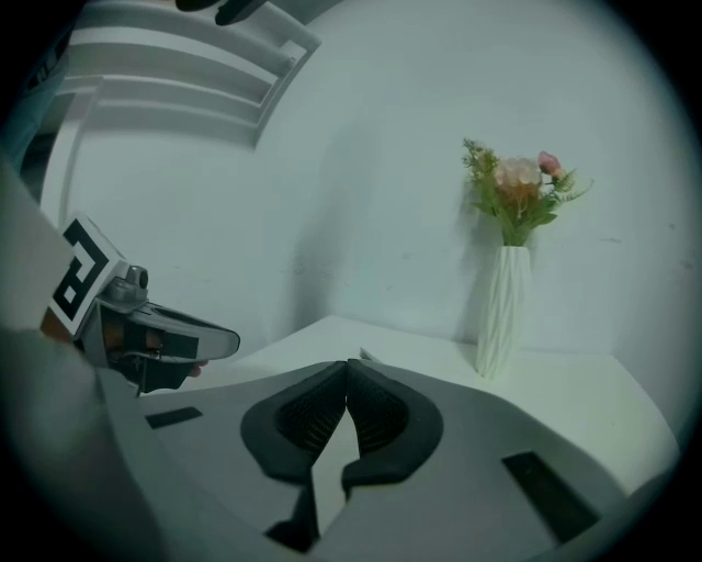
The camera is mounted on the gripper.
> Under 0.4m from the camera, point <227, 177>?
no
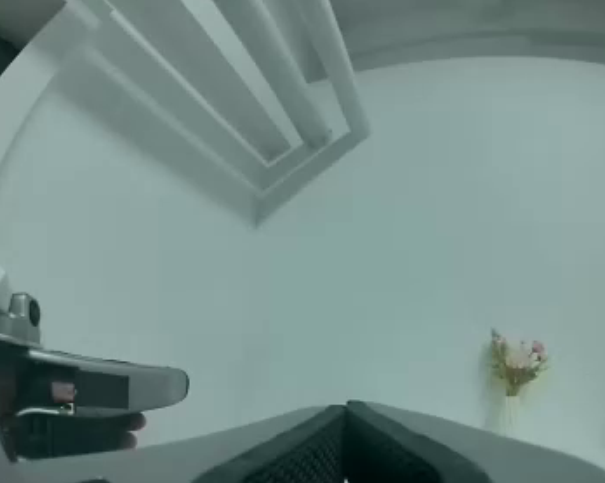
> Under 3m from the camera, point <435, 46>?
yes
